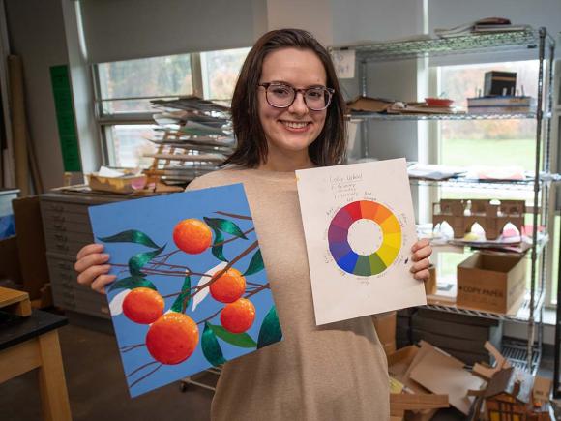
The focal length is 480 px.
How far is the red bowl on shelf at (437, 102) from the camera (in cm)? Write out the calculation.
Edges: (424, 101), (452, 103)
Real size ≈ 13.2 cm
Size in pixels = √((452 - 424)² + (103 - 101)²) = 28 px
Distance from the camera = focal length · real size / size in pixels = 480 · 13.2 / 28 = 226.3 cm
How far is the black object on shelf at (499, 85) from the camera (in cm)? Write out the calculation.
Edges: (483, 83), (516, 83)
Real size ≈ 15.1 cm
Size in pixels = 516 - 483 = 33 px
Distance from the camera = focal length · real size / size in pixels = 480 · 15.1 / 33 = 219.6 cm
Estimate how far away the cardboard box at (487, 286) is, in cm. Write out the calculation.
Edges: (456, 282), (526, 282)
Real size ≈ 32.5 cm
Size in pixels = 526 - 456 = 70 px
Distance from the camera = focal length · real size / size in pixels = 480 · 32.5 / 70 = 222.9 cm
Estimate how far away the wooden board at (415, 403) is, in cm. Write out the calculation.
Edges: (390, 405), (448, 397)
Real size ≈ 24.0 cm
Size in pixels = √((448 - 390)² + (405 - 397)²) = 59 px
Distance from the camera = focal length · real size / size in pixels = 480 · 24.0 / 59 = 195.3 cm
